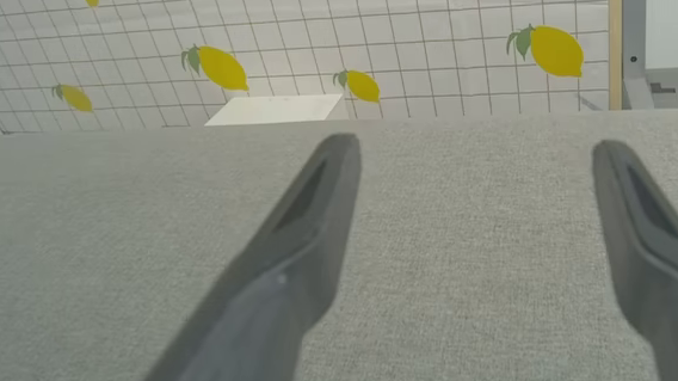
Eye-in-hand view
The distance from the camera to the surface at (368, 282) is 30 cm.
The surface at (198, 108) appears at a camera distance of 116 cm.
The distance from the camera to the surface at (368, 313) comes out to 29 cm.
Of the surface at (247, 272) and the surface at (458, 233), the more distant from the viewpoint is the surface at (458, 233).
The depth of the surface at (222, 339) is 7 cm.
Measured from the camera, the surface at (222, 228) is 37 cm away.
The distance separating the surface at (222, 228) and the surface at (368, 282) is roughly 11 cm.
